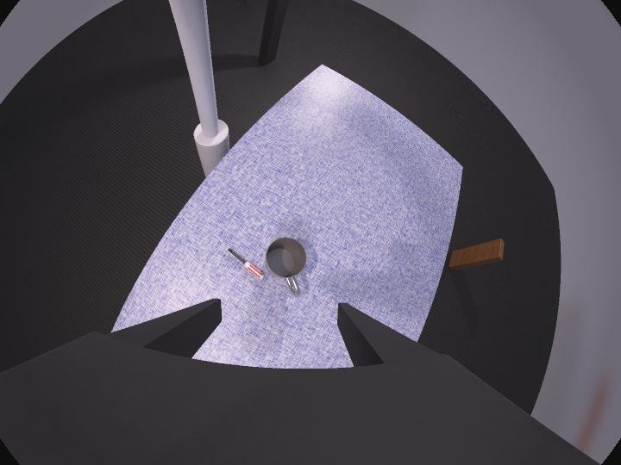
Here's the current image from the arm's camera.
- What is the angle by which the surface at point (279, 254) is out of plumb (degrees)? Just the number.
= 90
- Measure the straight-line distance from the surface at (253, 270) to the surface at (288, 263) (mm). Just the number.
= 78
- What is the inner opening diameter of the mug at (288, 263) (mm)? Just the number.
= 72
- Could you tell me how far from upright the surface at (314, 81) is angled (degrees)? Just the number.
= 90
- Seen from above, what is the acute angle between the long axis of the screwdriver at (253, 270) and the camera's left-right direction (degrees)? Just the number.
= 37
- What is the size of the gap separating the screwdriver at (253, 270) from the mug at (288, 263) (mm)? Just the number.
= 10
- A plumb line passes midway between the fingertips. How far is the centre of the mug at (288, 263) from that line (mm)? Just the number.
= 87
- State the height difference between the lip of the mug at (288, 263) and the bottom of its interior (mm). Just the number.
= 86
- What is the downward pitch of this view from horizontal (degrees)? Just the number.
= 69
